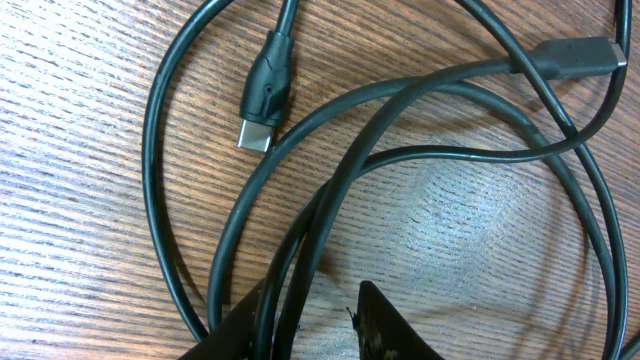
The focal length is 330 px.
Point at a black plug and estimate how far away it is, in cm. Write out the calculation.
Position in the image: (267, 84)
Endpoints: (254, 149), (279, 33)
Apparent size = √((279 - 254)² + (149 - 33)²) = 119 px
True size ≈ 2.8 cm
Distance = focal length · true size / apparent size = 330 · 2.8 / 119 = 7.8 cm
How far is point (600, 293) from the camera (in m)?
0.145
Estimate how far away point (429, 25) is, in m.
0.090
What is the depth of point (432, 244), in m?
0.110
